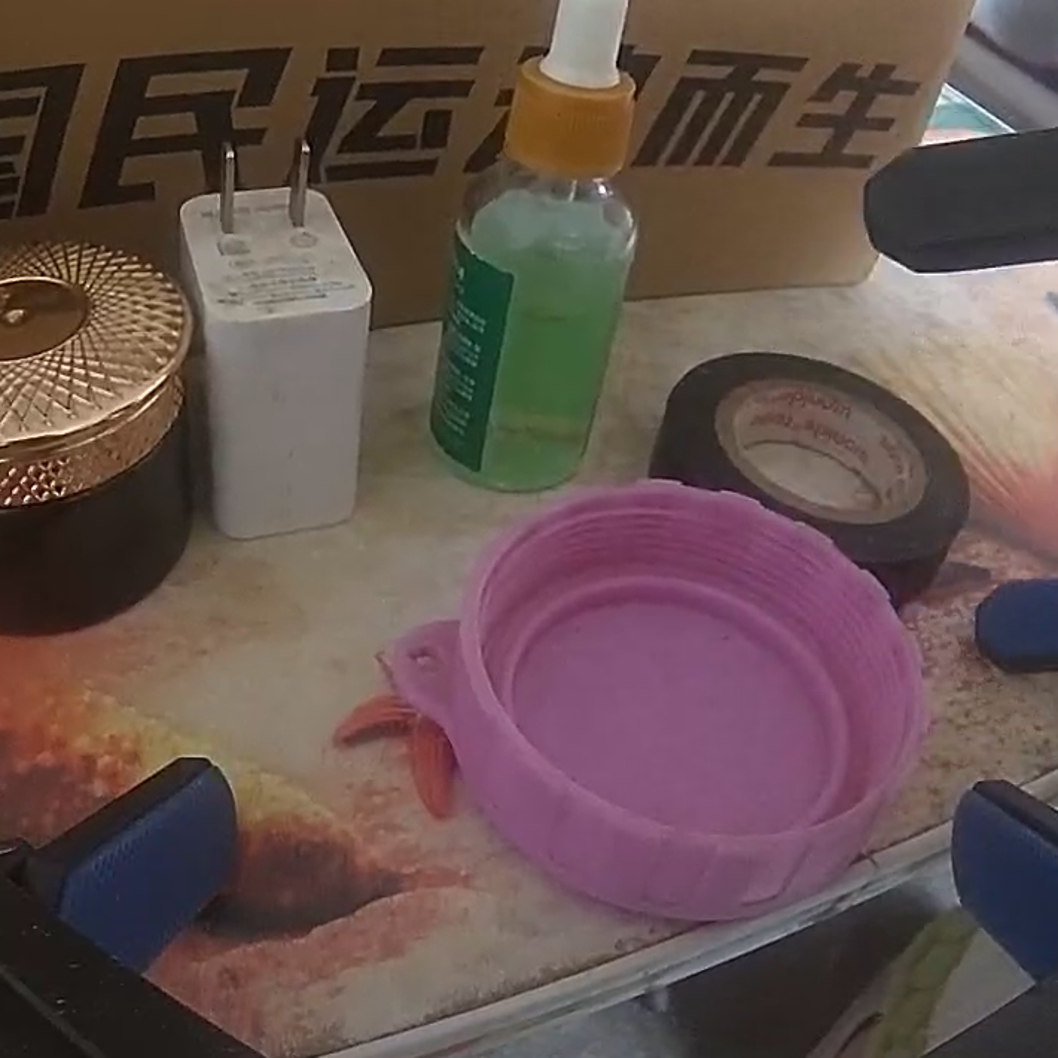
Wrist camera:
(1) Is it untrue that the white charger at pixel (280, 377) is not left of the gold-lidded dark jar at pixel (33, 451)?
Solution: No.
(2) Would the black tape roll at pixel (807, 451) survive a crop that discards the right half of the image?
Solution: No.
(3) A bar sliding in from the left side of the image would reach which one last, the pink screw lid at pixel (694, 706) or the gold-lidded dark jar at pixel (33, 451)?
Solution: The pink screw lid.
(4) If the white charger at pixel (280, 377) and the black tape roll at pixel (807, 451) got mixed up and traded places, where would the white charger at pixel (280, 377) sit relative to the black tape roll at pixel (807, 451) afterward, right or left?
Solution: Right.
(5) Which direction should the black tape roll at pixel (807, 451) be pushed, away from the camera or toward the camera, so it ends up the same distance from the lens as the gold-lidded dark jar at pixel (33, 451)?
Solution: Toward the camera.
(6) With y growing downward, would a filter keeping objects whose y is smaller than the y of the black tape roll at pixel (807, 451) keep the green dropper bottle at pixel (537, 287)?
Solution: Yes.
